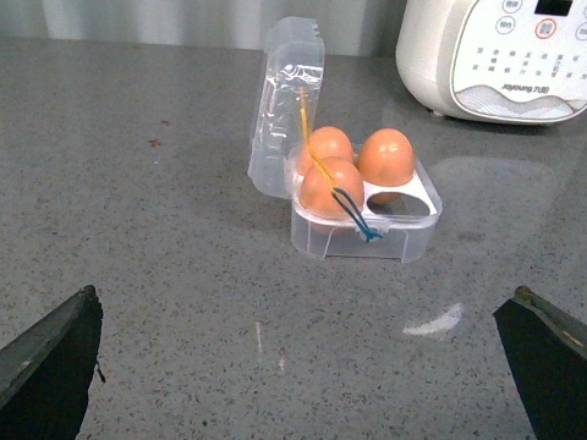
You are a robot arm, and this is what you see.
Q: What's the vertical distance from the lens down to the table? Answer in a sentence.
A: The camera is 8.2 inches above the table.
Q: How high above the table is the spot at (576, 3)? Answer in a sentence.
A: Relative to the table, the height of the spot at (576, 3) is 5.4 inches.
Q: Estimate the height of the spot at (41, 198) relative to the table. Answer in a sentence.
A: The spot at (41, 198) is 0.0 inches above the table.
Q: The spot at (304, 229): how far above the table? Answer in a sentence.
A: Relative to the table, the height of the spot at (304, 229) is 0.8 inches.
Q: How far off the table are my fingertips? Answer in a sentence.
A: The tool tip's height over the table is 5.4 inches.
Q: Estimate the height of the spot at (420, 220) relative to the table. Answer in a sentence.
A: The spot at (420, 220) is 1.3 inches above the table.
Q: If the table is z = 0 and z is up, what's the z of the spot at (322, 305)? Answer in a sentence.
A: Relative to the table, the height of the spot at (322, 305) is 0.0 inches.
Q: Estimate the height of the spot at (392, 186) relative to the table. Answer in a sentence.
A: The spot at (392, 186) is 1.5 inches above the table.
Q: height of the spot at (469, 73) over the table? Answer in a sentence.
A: Relative to the table, the height of the spot at (469, 73) is 2.6 inches.
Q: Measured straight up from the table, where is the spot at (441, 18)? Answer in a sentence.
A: The spot at (441, 18) is 4.3 inches above the table.
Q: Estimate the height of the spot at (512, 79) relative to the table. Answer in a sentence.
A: Measured up from the table, the spot at (512, 79) is at 2.5 inches.
